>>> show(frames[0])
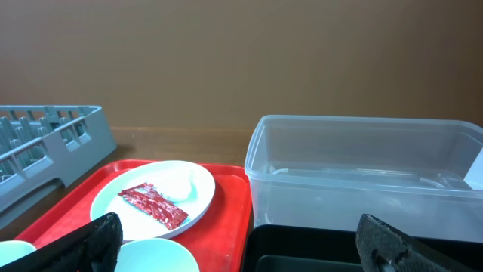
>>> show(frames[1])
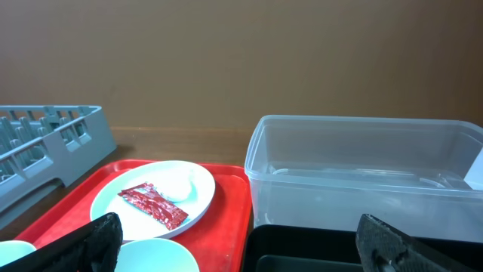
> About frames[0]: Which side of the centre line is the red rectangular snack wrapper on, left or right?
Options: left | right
left
